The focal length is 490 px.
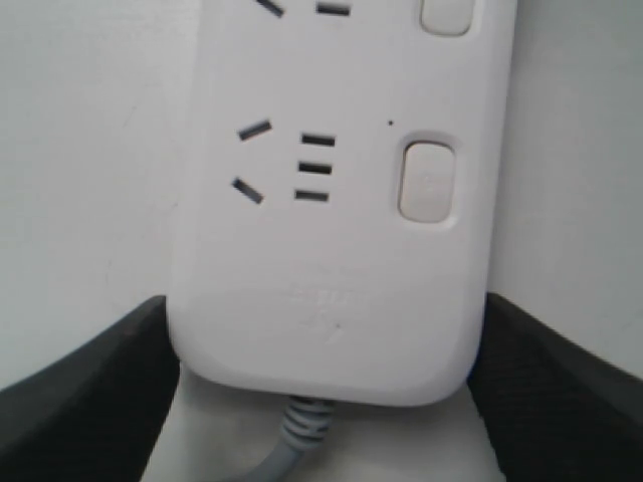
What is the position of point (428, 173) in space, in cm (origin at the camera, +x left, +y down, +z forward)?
(-2.3, -1.0, 10.6)

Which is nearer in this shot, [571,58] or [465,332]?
[465,332]

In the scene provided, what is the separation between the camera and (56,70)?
0.14 m

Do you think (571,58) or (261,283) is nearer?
(261,283)

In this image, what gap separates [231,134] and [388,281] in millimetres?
46

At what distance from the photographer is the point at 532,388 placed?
0.247 feet

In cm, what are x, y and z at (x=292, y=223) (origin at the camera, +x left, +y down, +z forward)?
(0.6, 0.1, 10.4)

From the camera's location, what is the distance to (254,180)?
10.5cm

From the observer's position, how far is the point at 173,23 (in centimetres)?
14.2

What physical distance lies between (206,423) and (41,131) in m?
0.10

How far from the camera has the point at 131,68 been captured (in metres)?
0.14

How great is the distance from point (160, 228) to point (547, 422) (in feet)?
0.36

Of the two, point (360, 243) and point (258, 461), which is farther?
point (258, 461)

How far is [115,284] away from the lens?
0.459 feet

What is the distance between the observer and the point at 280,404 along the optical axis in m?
0.14

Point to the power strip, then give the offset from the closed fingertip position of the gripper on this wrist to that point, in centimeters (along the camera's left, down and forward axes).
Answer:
(331, 280), offset (-0.1, -1.9, -1.6)

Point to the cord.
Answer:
(296, 431)

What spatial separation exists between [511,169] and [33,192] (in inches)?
5.35

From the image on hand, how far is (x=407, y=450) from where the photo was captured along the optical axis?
0.14 meters
